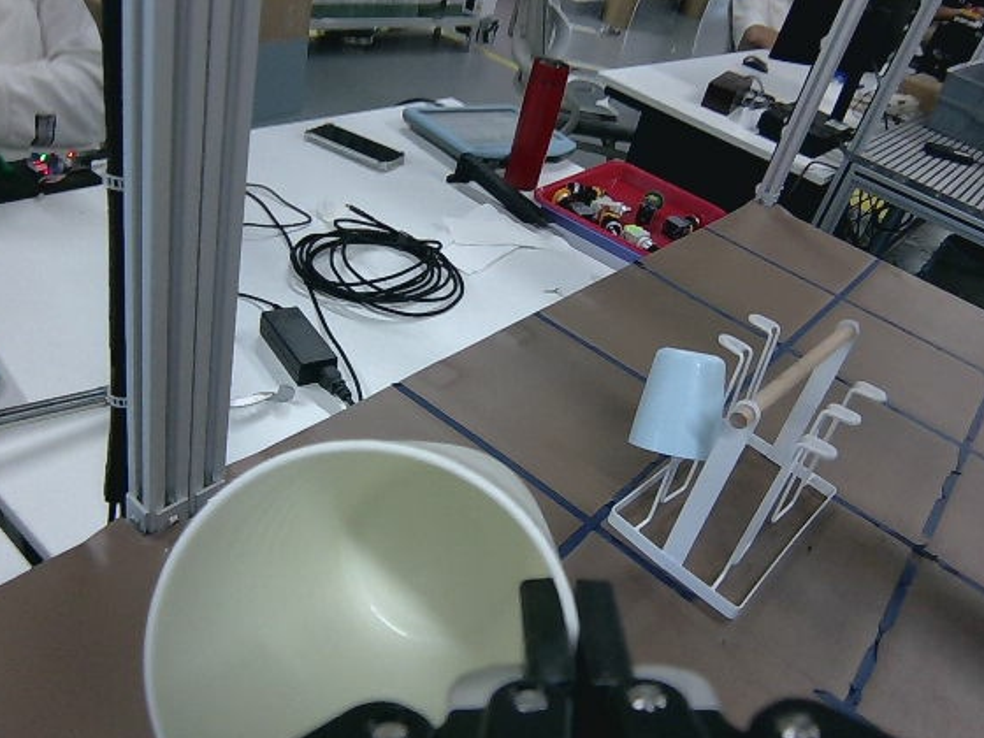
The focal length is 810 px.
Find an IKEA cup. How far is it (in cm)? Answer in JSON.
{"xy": [354, 571], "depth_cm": 21.1}
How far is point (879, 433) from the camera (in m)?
0.94
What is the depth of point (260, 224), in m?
1.13
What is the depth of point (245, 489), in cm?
17.5
